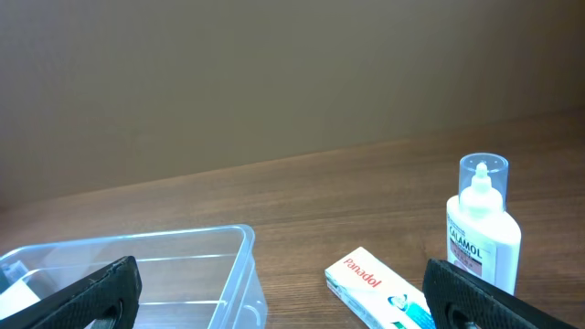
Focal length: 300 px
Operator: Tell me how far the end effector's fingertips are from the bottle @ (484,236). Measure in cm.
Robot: About 18.4 centimeters
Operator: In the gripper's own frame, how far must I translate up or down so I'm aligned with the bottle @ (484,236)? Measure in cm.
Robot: 6.4 centimeters down
